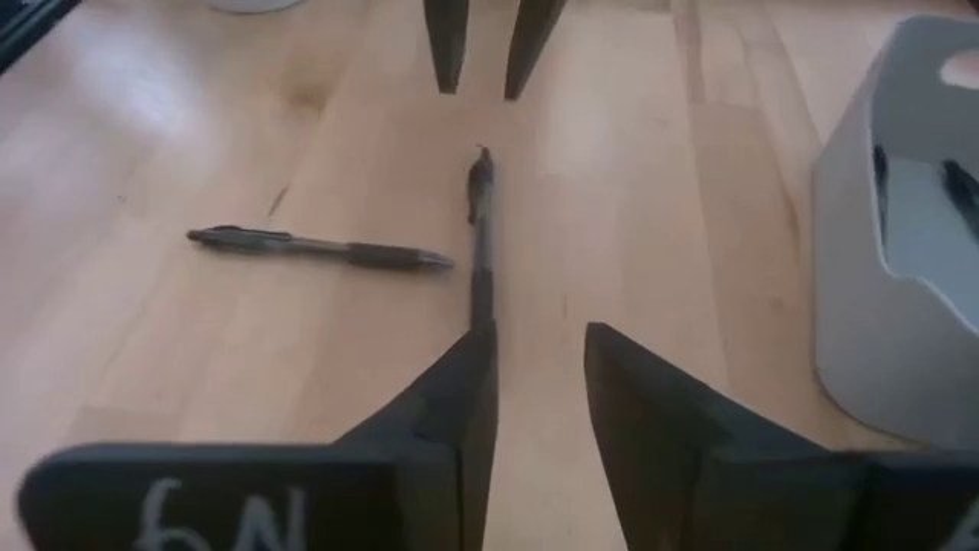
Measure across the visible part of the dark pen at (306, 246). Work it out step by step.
True size ≈ 14.2 cm
Edge pixels: (187, 233), (453, 263)
Size in pixels = √((453 - 187)² + (263 - 233)²) = 268 px
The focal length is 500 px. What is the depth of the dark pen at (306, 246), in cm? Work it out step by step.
Distance = focal length × true size / size in pixels = 500 × 14.2 / 268 = 26.5 cm
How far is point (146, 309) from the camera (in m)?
0.241
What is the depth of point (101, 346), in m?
0.229
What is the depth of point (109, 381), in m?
0.220
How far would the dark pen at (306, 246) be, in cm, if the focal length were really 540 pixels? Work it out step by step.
Distance = focal length × true size / size in pixels = 540 × 14.2 / 268 = 28.6 cm
